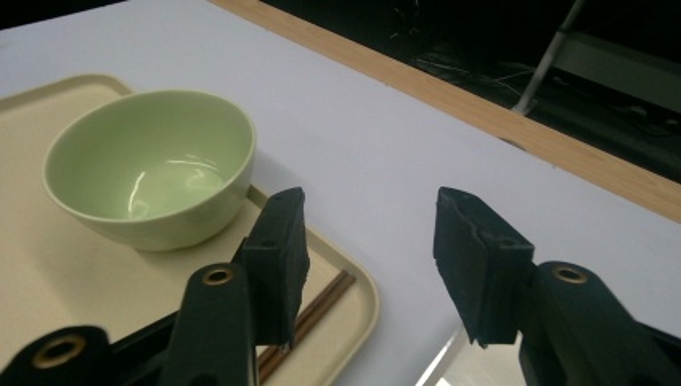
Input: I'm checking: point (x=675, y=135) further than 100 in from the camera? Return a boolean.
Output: false
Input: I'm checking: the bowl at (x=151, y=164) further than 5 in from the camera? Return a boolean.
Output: true
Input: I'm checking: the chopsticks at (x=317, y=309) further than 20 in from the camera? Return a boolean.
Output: false
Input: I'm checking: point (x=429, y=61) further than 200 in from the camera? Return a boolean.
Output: false
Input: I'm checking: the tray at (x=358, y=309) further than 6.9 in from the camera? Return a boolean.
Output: true
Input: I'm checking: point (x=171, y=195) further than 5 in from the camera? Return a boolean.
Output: true
